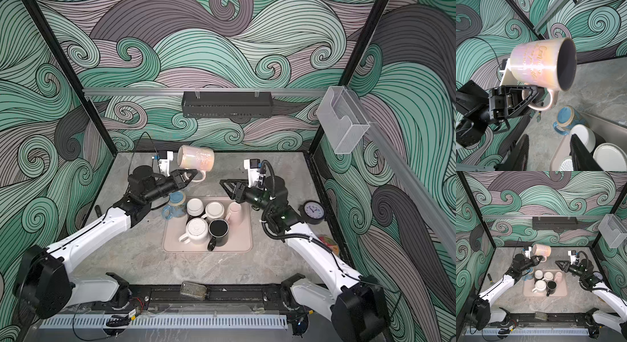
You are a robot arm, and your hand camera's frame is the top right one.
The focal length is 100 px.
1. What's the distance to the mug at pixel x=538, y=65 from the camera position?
15.7 cm
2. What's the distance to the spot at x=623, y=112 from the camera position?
31.8 cm
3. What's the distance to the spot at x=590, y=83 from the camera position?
51.5 cm
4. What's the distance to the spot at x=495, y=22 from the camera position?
67.1 cm
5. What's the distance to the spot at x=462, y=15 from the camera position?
60.0 cm
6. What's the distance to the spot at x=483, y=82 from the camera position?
67.0 cm
